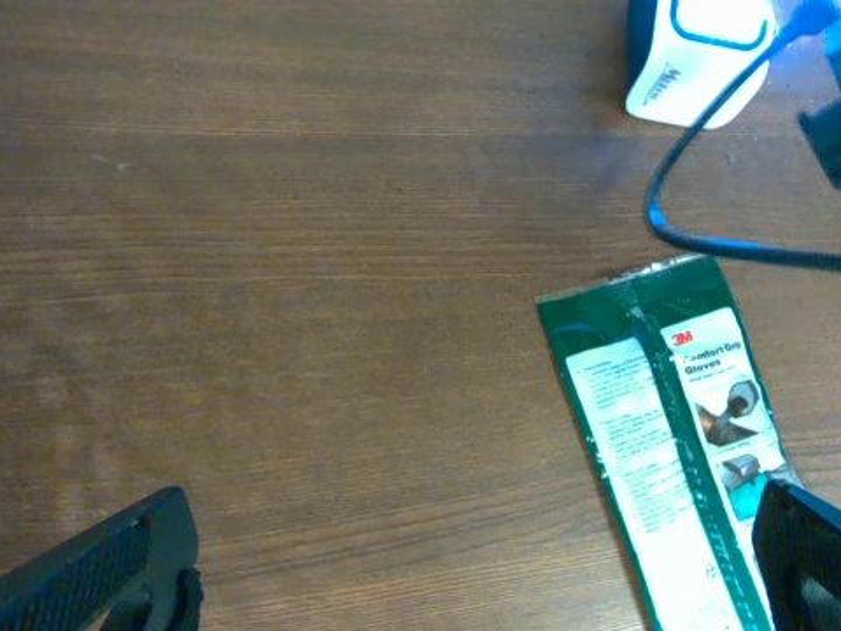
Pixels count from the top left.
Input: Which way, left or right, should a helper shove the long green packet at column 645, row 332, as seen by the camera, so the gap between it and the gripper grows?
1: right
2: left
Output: 1
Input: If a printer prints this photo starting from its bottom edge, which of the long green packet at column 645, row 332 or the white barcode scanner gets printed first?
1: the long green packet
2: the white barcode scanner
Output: 1
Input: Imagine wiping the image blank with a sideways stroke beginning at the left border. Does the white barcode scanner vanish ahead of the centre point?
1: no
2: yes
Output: 1
